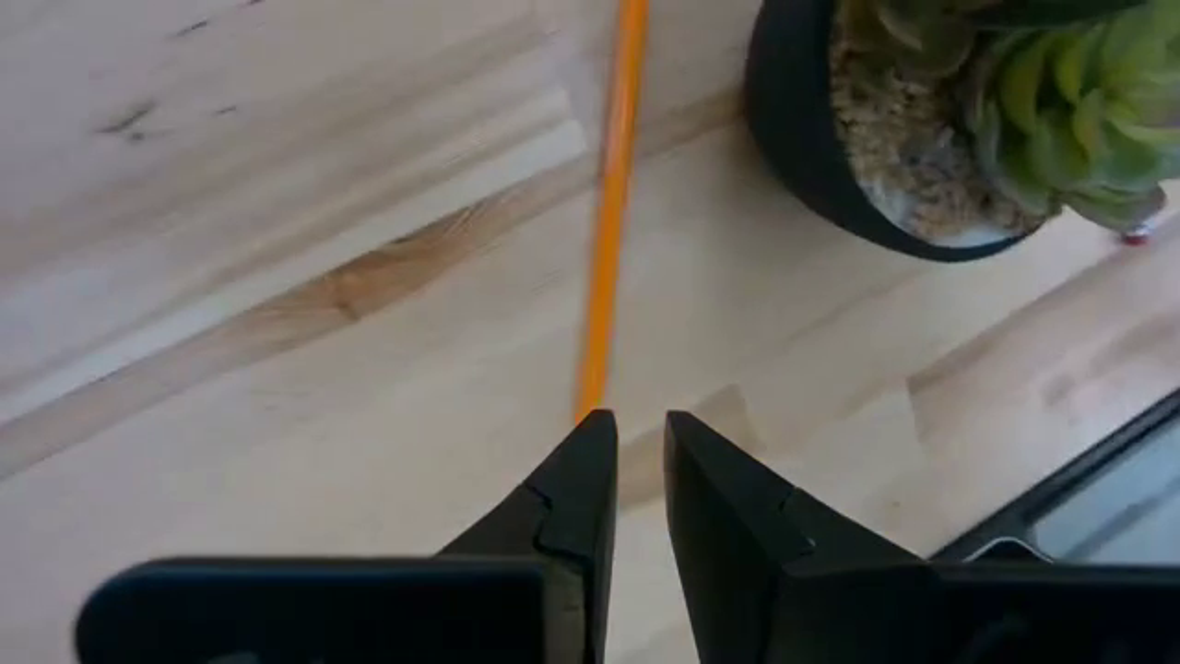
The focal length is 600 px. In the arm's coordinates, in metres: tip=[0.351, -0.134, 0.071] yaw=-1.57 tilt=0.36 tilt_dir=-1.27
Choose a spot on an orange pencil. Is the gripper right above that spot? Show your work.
Orange pencil: at (600, 316)
Spot straight below the gripper: (535, 337)
Error right in the picture ≈ 0.021 m
Error up in the picture ≈ 0.006 m
Picture right, in the arm's axes = (cos(yaw), sin(yaw)) = (cos(-1.57), sin(-1.57)) = (0.001, -1.000)
Picture up, in the arm's axes = (-sin(yaw), cos(yaw)) = (1.000, 0.001)
Move = error right · picture right + error up · picture up = 0.021 · (0.001, -1.000) + 0.006 · (1.000, 0.001) = (0.006, -0.021) m
Target = tip + move = (0.351, -0.134) + (0.006, -0.021) = (0.357, -0.155) m
Distance to move = √(0.006² + (-0.021)²) = 0.022 m
Lined up (within 0.02 m)? 0.022 ≥ 0.02, so no
